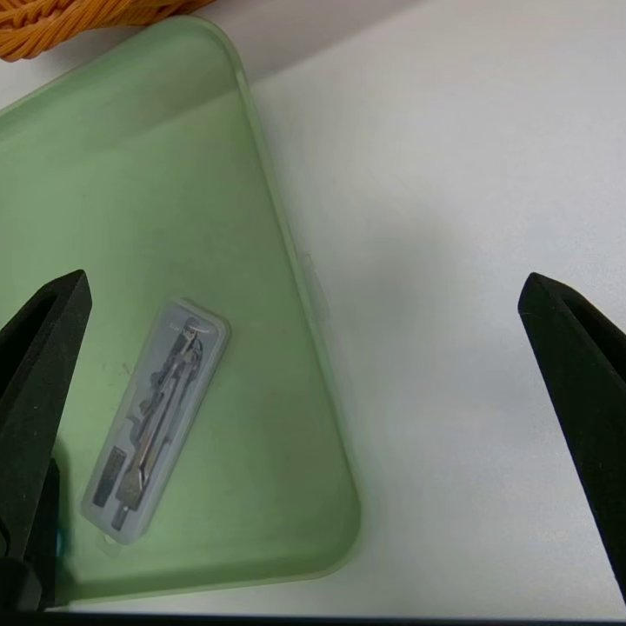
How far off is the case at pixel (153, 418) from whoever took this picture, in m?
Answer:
0.276m
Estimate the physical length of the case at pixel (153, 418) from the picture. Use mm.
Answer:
126mm
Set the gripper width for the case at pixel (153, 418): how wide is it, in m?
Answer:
0.038m
